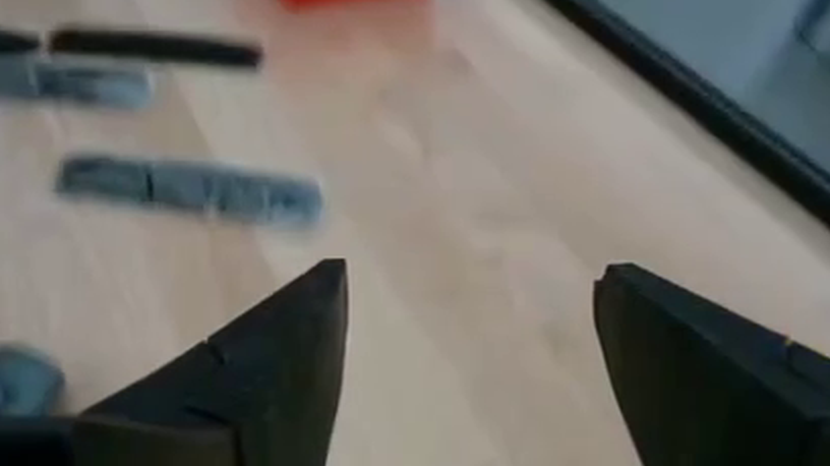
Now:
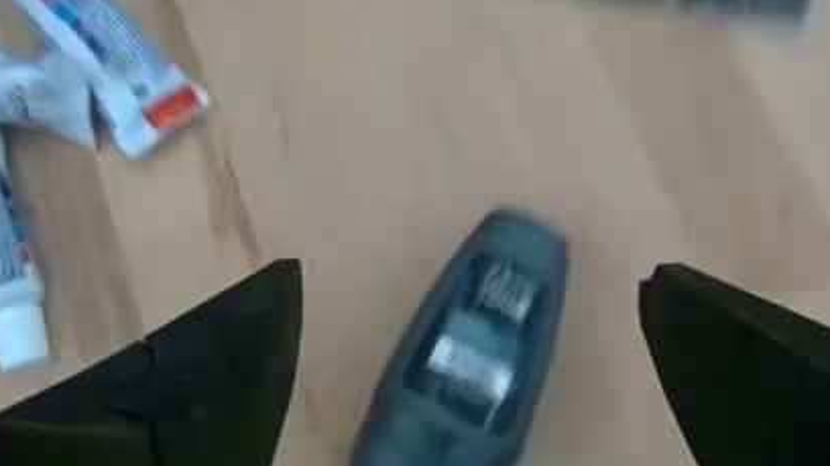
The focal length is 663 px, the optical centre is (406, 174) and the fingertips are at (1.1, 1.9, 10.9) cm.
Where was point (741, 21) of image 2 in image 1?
[262, 223]
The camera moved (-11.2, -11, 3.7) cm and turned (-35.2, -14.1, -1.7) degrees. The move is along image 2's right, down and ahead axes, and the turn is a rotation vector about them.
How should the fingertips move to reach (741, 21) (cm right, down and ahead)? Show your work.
Match in image 1: (262, 223)
Lens distortion: small
With the camera's turn undone = (262, 223) rotated by (35.2, 14.1, 1.7) degrees = (429, -224)
Parallax in x = 429 − 741 = -312 px
Pixels from centre = 429 − 406 = 23 px
Depth = (focal length × move right − pixels from centre × move ahead) / parallax = (663 × (-11.2) − 23 × 3.7) / (-312) = (-7425.6 − 85.1) / (-312) = -7510.7 / (-312) = 24.1 cm
Right of the camera = (x − centre x) × depth / focal length = (741 − 406) × 24.1 / 663 = 12.2 cm
Down from the camera = (y − centre y) × depth / focal length = (21 − 174) × 24.1 / 663 = -5.6 cm
From the fingertips = (right, down, depth) − fingertips = (12.2, -5.6, 24.1) − (1.1, 1.9, 10.9) = (11.1, -7.5, 13.2) cm
Between the fingers? no
